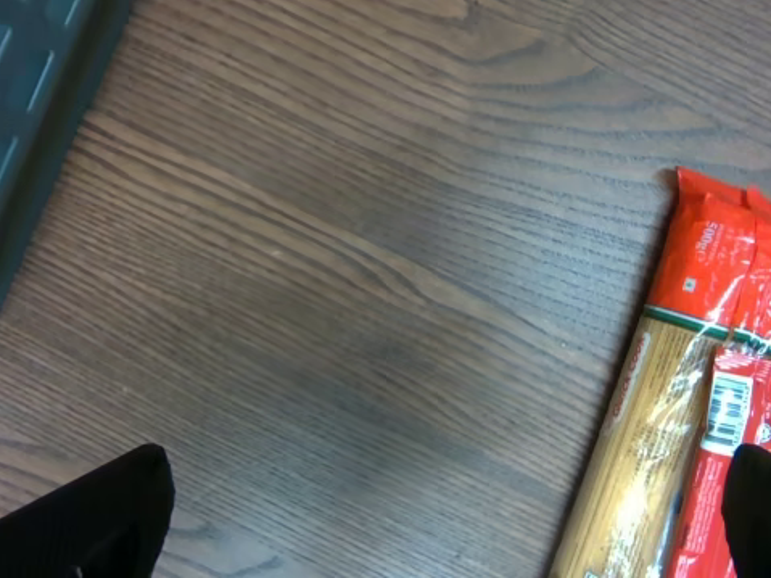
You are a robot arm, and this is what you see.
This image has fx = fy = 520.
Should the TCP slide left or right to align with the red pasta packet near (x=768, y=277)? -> Right
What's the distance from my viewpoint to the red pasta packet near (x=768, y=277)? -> 8.5 inches
